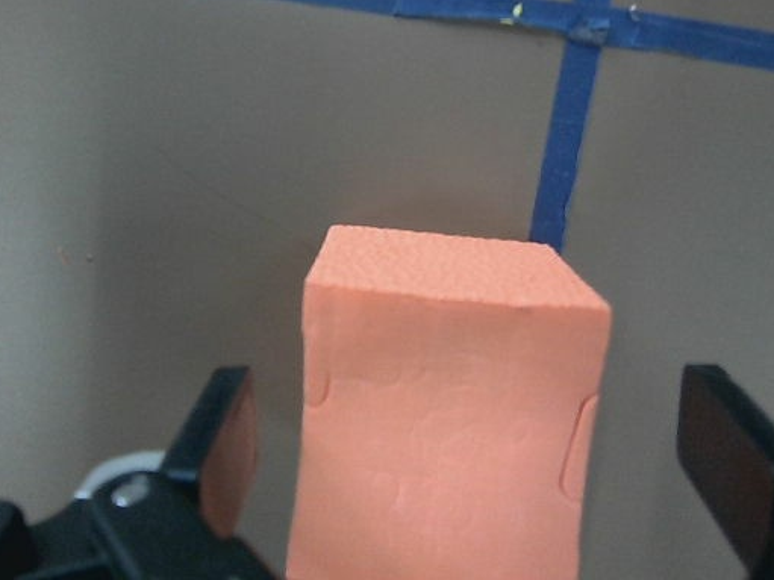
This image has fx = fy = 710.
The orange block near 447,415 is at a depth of 5.2 inches.
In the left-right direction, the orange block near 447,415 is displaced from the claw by 0.2 inches to the left.
